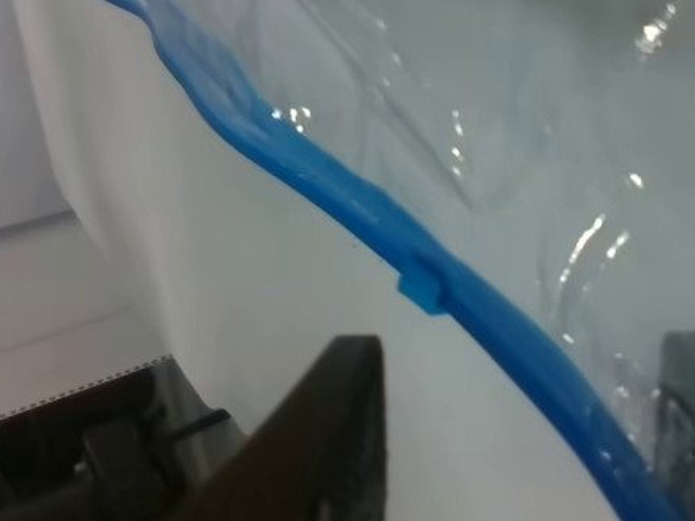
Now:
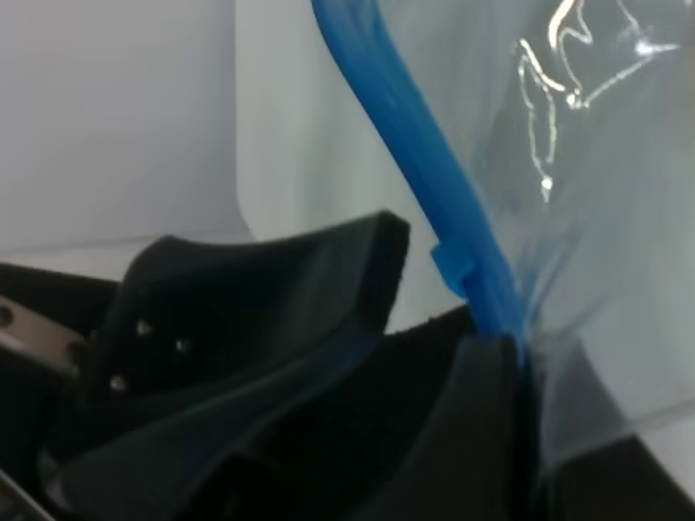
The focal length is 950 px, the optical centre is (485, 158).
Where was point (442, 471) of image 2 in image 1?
on the gripper
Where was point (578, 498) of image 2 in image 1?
on the gripper
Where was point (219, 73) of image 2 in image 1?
[10, 45]
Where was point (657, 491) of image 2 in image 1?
on the gripper
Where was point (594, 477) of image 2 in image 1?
on the gripper
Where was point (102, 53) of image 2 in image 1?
out of view
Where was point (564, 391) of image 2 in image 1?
on the gripper
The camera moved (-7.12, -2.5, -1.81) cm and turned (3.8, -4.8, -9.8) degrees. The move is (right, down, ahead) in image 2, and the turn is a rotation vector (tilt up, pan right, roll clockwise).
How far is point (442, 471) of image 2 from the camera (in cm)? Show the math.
Same point in image 1: it moves with the camera, so can't triangulate
Depth by eye ≈ 8.6 cm
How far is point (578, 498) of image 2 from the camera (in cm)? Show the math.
Same point in image 1: it moves with the camera, so can't triangulate
Depth by eye ≈ 8.2 cm
